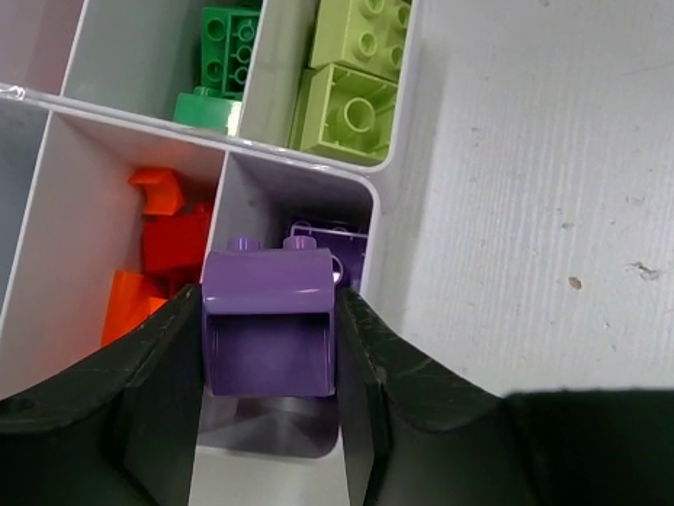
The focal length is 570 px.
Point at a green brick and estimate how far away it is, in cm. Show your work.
Location: (362, 26)
Endpoints: (316, 20), (405, 35)
Span in the image = √((405 - 316)² + (35 - 20)²) = 90 px
Real span ≈ 3.5 cm
Depth = focal length · real span / span in the image = 570 · 3.5 / 90 = 22.2 cm
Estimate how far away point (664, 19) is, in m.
0.248
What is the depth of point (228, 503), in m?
0.251
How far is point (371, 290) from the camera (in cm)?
20.7
